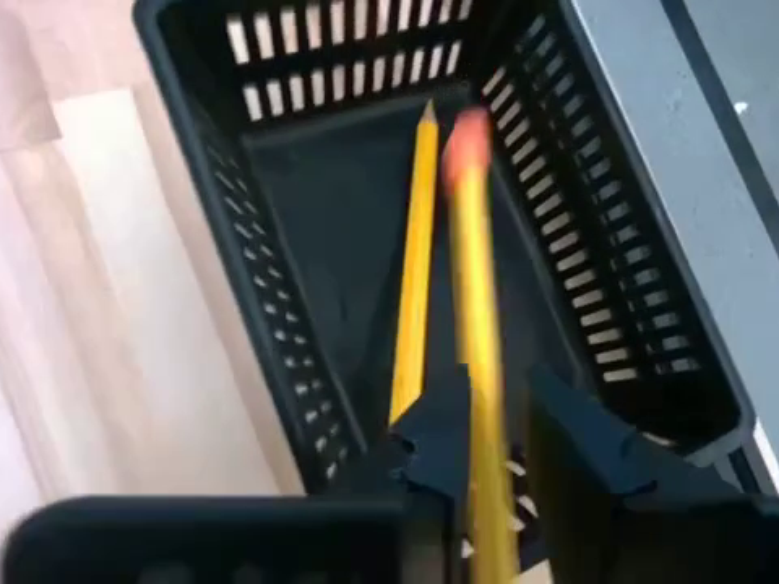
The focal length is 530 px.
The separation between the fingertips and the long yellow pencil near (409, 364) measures 3cm.
